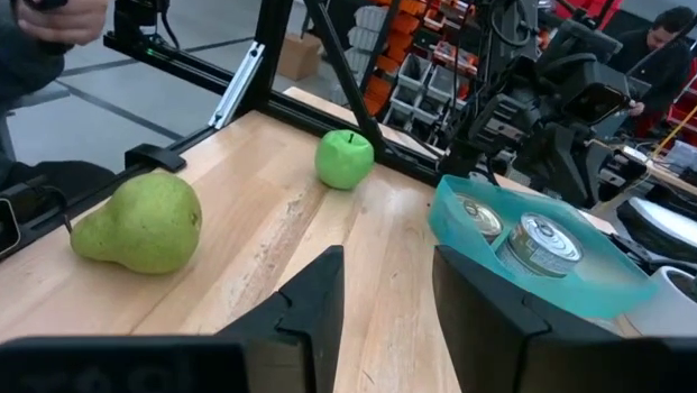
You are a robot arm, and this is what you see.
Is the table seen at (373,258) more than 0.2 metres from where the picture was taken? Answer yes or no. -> yes
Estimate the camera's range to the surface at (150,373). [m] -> roughly 0.036 metres
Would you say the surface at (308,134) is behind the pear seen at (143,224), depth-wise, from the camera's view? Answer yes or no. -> yes
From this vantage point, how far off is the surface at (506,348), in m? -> roughly 0.063 metres
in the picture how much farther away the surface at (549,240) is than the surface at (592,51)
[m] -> roughly 0.062 metres
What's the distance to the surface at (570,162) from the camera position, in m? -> roughly 0.336 metres
